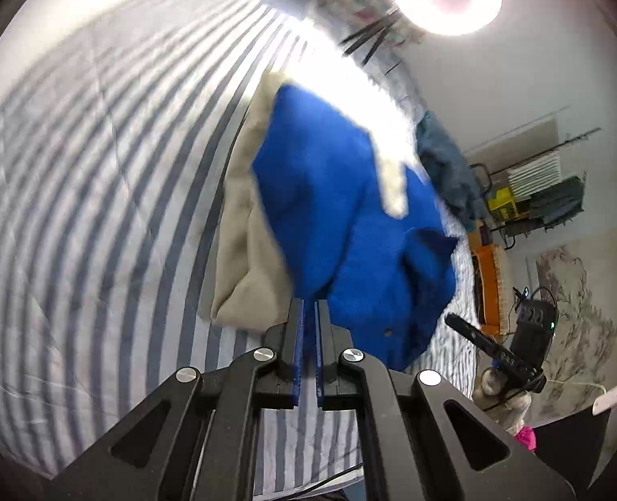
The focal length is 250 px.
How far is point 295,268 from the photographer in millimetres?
158

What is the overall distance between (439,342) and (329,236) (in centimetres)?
35.4

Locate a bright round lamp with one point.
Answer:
[447,4]

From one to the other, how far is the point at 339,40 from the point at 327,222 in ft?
2.225

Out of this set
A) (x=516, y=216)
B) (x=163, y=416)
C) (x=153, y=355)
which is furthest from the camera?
(x=516, y=216)

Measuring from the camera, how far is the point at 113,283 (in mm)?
127

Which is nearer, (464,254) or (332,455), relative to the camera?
(332,455)

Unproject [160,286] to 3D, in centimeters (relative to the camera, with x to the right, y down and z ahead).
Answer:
(-10.4, 2.6, 15.0)

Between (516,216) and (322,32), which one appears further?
(516,216)

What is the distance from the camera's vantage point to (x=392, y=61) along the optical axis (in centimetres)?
87.9

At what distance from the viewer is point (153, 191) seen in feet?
0.520

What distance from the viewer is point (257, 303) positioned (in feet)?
0.530

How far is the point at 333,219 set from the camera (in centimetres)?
16.2

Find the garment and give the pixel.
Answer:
(348, 214)

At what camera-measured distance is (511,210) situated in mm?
1911

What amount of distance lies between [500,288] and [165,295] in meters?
2.054

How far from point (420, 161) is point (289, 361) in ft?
1.893

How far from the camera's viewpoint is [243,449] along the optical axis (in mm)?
40

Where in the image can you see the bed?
[86,189]

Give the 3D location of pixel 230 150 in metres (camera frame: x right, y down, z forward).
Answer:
(-0.075, -0.095, 0.215)
